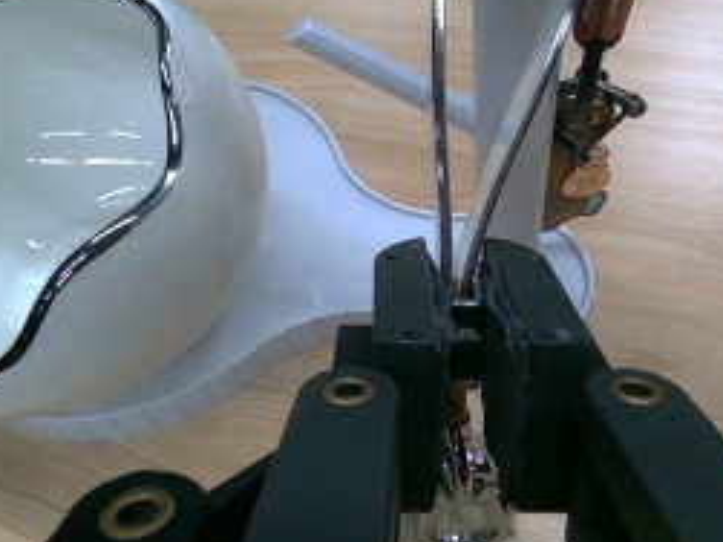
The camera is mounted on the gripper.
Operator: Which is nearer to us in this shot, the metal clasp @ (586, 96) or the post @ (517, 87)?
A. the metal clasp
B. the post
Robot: B
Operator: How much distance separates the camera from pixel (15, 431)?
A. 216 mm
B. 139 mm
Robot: A
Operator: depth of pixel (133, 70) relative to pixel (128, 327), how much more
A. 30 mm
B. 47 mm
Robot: B
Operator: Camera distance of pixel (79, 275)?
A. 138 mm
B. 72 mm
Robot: A
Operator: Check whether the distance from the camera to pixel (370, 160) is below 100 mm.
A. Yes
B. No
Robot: B
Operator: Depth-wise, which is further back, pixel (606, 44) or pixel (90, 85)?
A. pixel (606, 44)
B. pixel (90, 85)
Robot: B
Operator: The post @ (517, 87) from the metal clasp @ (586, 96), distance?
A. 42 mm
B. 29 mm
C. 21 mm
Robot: A
